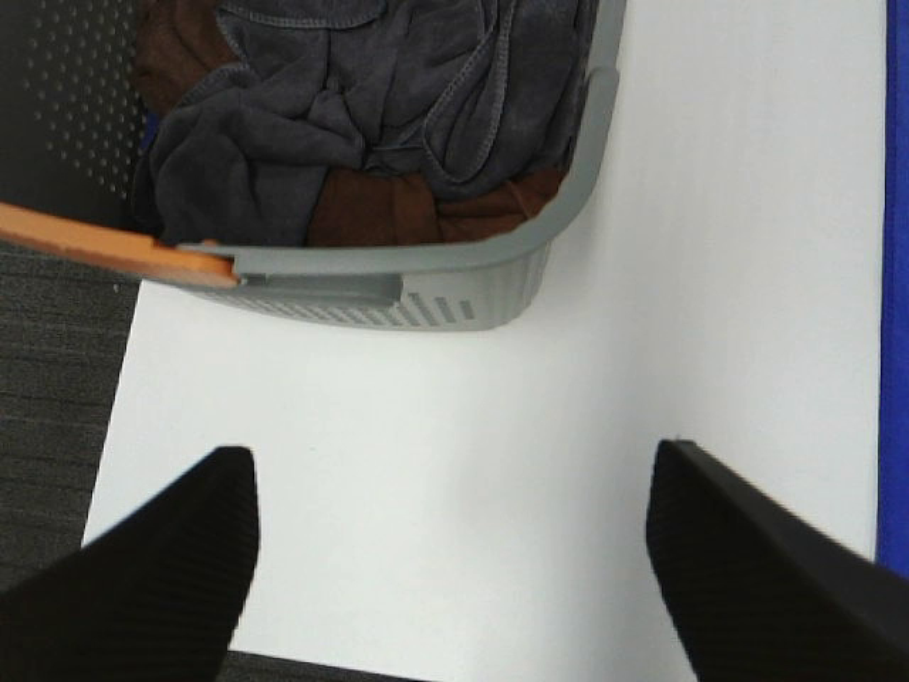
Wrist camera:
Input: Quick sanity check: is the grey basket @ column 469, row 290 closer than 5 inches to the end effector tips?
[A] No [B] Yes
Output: [A]
